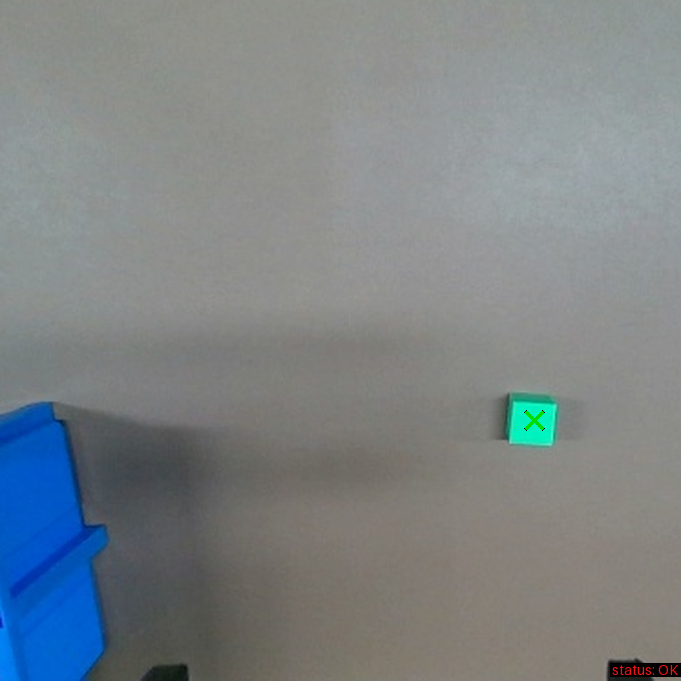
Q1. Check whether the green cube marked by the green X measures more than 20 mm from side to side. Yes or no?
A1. Yes.

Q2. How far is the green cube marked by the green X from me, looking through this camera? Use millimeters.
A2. 564 mm.

